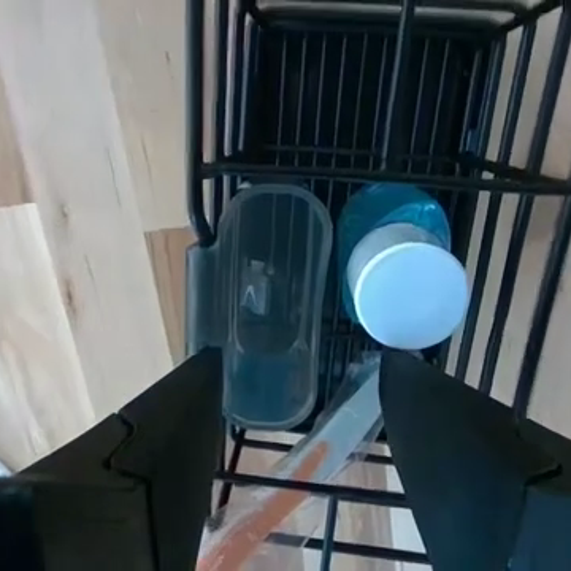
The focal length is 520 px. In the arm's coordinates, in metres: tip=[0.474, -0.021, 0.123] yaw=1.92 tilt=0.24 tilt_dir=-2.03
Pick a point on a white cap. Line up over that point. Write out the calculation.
White cap: pixel (406, 289)
Going straight down, the gripper lands at: (314, 363)
Error right in the image ≈ 0.018 m
Error up in the image ≈ 0.021 m
Image right, in the arm's axes = (cos(yaw), sin(yaw)) = (cos(1.92), sin(1.92)) = (-0.342, 0.940)
Image up, in the arm's axes = (-sin(yaw), cos(yaw)) = (-0.940, -0.342)
Move = error right × image right + error up × image up = 0.018 × (-0.342, 0.940) + 0.021 × (-0.940, -0.342) = (-0.026, 0.010) m
New position = tip + move = (0.474, -0.021) + (-0.026, 0.010) = (0.448, -0.011) m
Length of the move = √((-0.026)² + 0.010²) = 0.028 m
Lined up before the move (within 0.02 m)? 0.028 ≥ 0.02, so no
